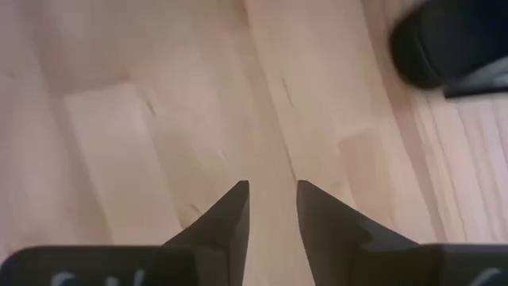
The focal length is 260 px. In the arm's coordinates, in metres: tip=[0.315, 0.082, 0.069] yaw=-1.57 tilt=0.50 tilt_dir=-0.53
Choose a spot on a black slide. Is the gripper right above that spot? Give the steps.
Black slide: pixel (452, 44)
Going straight down, the gripper lands at: (236, 177)
Error right in the image ≈ 0.187 m
Error up in the image ≈ 0.114 m
Image right, in the arm's axes = (cos(yaw), sin(yaw)) = (cos(-1.57), sin(-1.57)) = (0.001, -1.000)
Image up, in the arm's axes = (-sin(yaw), cos(yaw)) = (1.000, 0.001)
Move = error right * image right + error up * image up = 0.187 * (0.001, -1.000) + 0.114 * (1.000, 0.001) = (0.114, -0.187) m
Target = tip + move = (0.315, 0.082) + (0.114, -0.187) = (0.429, -0.105) m
Distance to move = sqrt(0.114^2 + (-0.187)^2) = 0.219 m
Lined up (within 0.02 m)? 0.219 >= 0.02, so no
